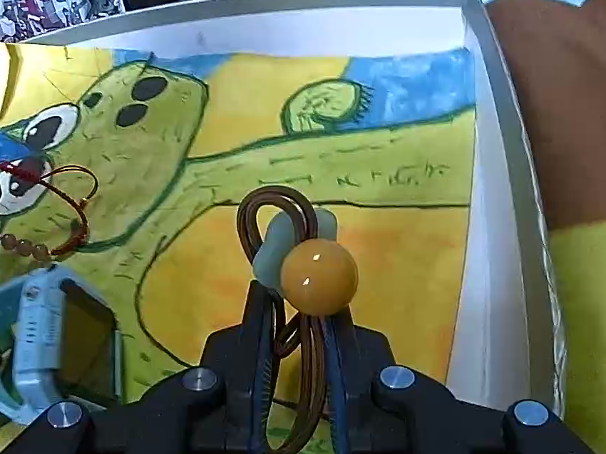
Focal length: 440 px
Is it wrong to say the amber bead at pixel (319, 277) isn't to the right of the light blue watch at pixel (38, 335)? yes
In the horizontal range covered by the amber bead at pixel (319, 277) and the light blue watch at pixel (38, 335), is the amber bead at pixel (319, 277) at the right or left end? right
